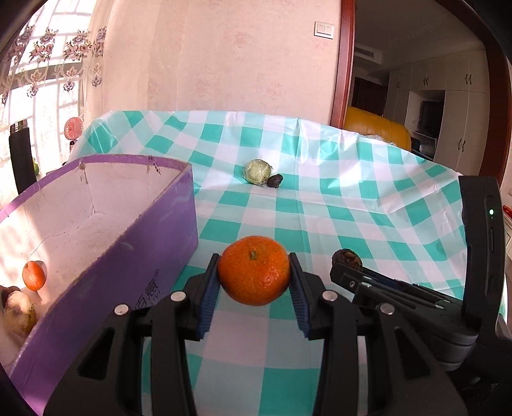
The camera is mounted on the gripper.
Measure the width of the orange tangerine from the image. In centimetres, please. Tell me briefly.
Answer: Close to 3.8 centimeters.
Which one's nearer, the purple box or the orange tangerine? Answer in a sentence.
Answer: The orange tangerine is the nearer one.
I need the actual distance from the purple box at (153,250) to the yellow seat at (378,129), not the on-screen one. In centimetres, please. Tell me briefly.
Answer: About 163.0 centimeters, straight-line.
